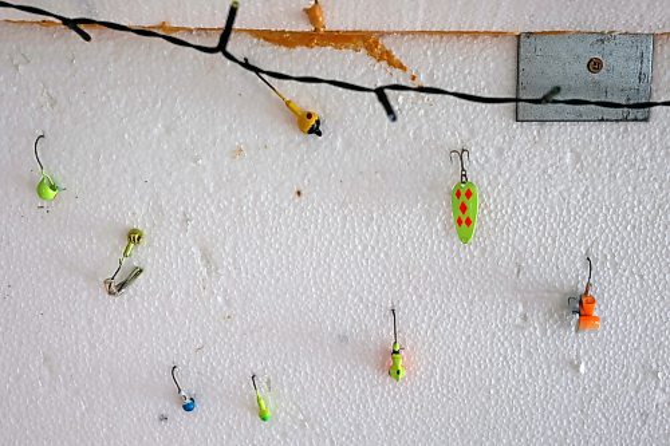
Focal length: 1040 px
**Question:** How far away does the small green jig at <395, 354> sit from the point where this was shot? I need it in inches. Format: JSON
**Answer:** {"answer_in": 24.0}

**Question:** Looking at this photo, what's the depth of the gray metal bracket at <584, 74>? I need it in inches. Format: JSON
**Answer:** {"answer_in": 22.8}

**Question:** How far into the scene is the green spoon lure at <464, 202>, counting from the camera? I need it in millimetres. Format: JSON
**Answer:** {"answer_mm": 593}

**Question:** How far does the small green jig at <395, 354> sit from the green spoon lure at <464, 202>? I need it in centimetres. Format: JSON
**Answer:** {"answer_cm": 9.7}

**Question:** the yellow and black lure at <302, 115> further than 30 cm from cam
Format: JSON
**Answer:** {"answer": true}

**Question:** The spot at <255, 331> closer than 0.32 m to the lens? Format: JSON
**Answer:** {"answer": false}

